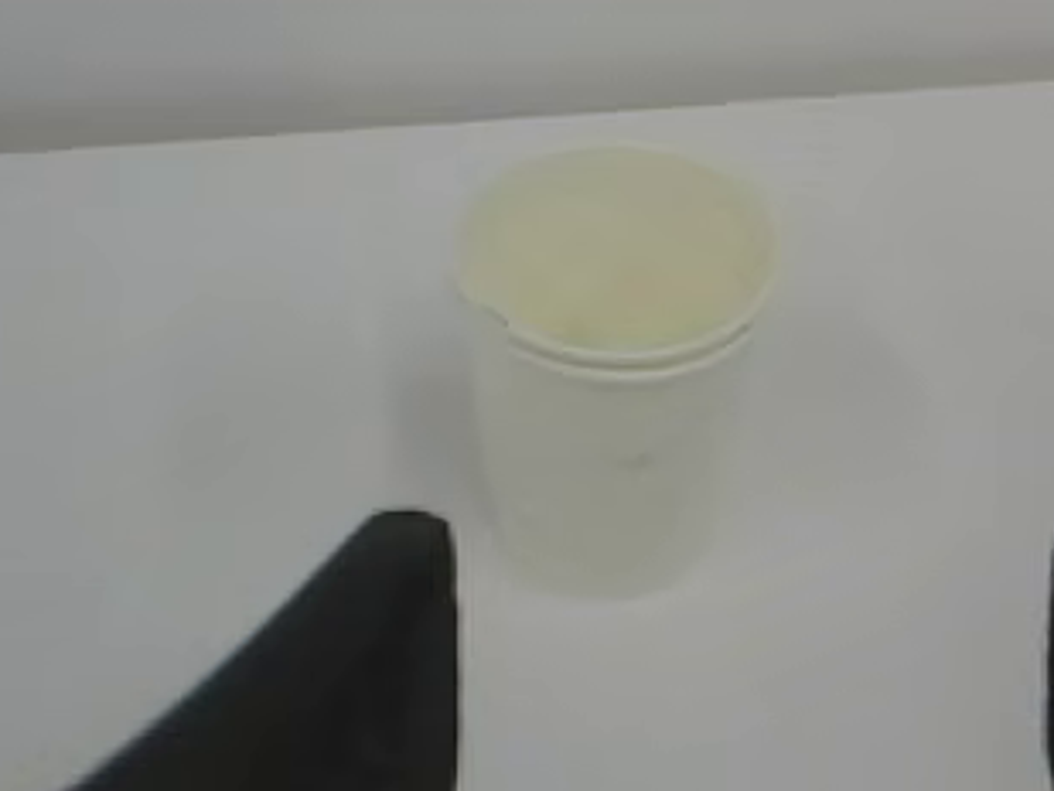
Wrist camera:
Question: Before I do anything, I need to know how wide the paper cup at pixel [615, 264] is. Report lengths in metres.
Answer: 0.056 metres.

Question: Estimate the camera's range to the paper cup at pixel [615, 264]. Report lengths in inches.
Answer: 15.5 inches.

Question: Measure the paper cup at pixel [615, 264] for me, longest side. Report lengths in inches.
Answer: 4.0 inches.

